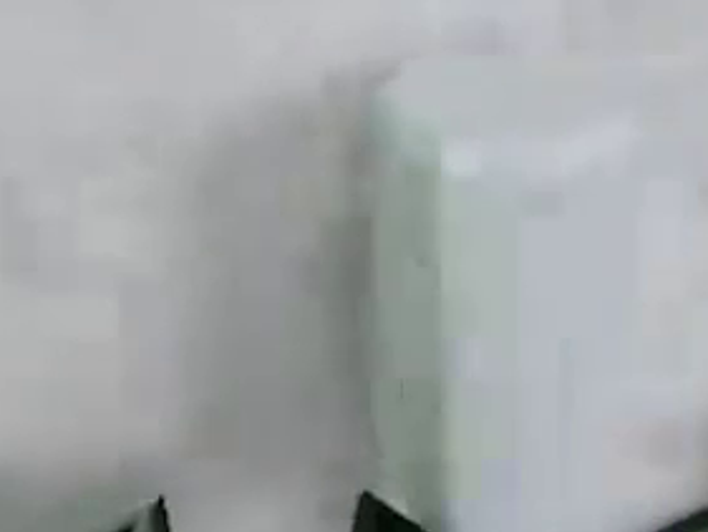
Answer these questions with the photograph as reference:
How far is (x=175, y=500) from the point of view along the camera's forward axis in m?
0.142

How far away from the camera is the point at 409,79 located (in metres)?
0.125

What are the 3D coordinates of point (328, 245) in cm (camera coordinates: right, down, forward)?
(-0.3, -0.2, 13.2)

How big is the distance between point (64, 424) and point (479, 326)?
51 mm

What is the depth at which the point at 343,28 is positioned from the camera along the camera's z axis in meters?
0.119

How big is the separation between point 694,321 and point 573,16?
49 millimetres

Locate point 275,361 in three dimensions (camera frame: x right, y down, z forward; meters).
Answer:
(-0.009, 0.011, 0.137)

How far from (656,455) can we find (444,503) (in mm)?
35

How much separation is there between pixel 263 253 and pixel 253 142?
14mm

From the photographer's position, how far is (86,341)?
12.7cm

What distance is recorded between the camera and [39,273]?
121 mm

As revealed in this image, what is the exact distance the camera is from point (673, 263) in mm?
150

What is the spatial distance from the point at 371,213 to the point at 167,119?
0.027m

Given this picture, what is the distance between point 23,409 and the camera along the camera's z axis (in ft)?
0.420

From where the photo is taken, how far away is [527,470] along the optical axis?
0.510ft

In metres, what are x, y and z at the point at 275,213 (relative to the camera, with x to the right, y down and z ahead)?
(-0.009, -0.006, 0.127)

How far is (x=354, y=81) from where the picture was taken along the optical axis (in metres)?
0.122

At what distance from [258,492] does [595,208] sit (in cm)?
5.4
